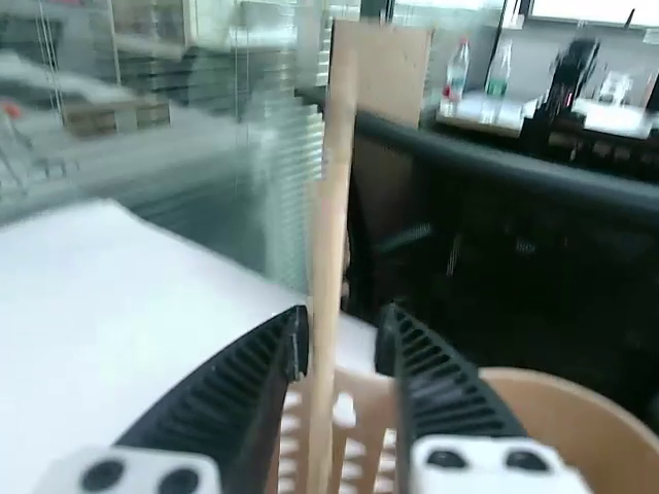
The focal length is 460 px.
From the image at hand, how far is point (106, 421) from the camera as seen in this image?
1.053ft

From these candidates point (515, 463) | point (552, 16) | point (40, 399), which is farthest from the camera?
point (552, 16)

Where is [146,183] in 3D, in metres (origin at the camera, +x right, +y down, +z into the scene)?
(-0.305, -0.101, 0.737)

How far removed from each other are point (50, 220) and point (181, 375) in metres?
0.296

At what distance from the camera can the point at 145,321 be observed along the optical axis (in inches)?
16.08

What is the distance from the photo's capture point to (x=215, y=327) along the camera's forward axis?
409 millimetres

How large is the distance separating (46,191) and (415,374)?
0.684 meters

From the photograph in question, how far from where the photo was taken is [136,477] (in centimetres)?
6.9

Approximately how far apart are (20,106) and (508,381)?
655 mm

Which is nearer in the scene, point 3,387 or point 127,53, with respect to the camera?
point 3,387

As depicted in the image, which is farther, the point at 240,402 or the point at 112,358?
the point at 112,358

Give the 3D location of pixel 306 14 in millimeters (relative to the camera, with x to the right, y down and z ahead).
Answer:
(-63, -440, 883)

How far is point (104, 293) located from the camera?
433 mm

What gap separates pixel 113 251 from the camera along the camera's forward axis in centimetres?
49.2

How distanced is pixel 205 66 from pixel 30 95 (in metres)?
0.267

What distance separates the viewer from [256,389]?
95mm

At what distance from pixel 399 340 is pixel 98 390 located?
0.311 meters

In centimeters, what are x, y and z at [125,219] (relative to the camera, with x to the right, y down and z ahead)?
(-25.1, -3.3, 54.7)

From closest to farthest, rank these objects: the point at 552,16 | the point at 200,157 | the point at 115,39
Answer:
the point at 115,39
the point at 200,157
the point at 552,16

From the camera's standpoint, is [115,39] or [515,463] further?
[115,39]

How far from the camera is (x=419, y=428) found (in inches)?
3.36

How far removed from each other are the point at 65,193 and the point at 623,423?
709 mm

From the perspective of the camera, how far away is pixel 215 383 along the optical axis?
0.096 metres
